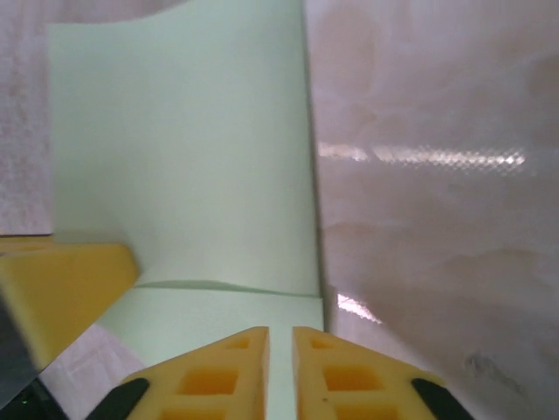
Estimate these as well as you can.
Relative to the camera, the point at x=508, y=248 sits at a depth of 3.0 in.
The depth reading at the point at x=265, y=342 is 3.2 in.
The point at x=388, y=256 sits 3.7 in from the camera.
